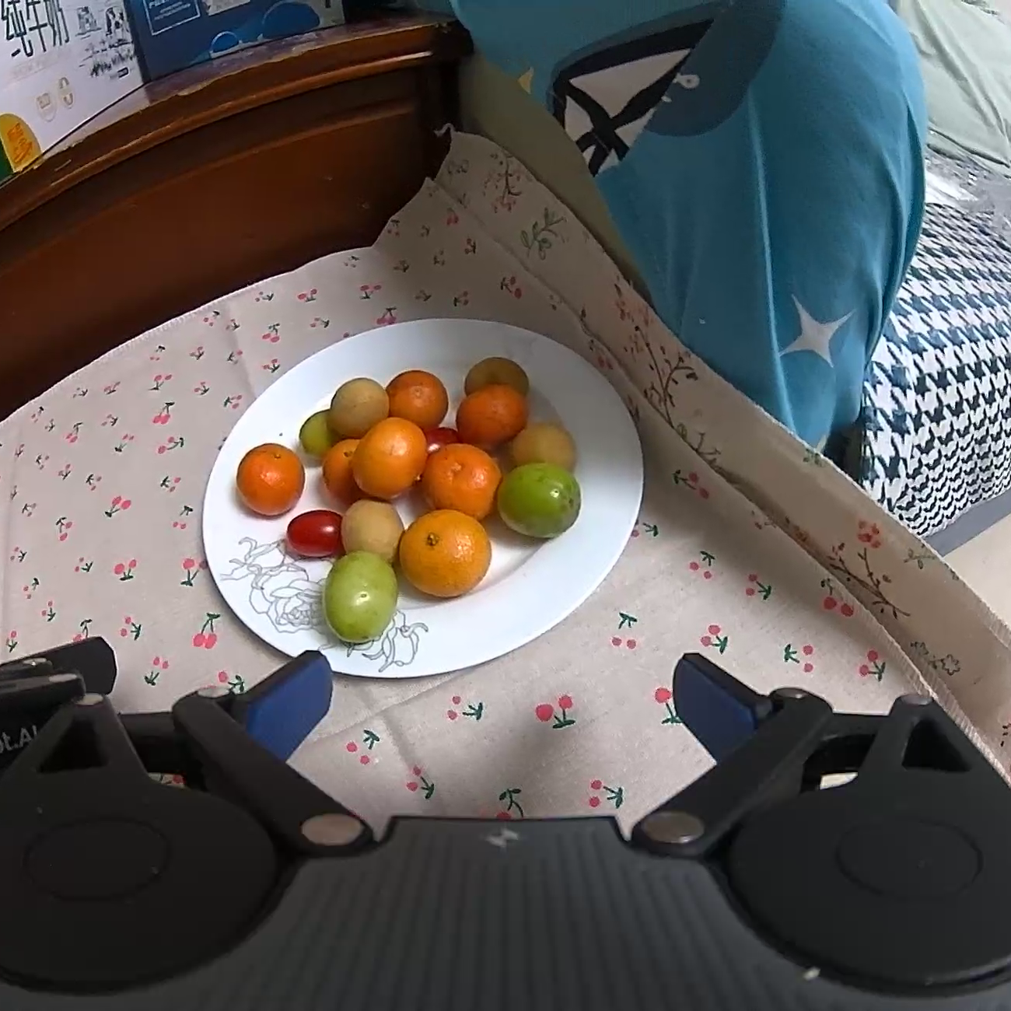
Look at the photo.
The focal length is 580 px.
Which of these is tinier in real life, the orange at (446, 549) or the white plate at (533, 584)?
orange
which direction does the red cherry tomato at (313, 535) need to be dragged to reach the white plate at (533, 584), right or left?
right
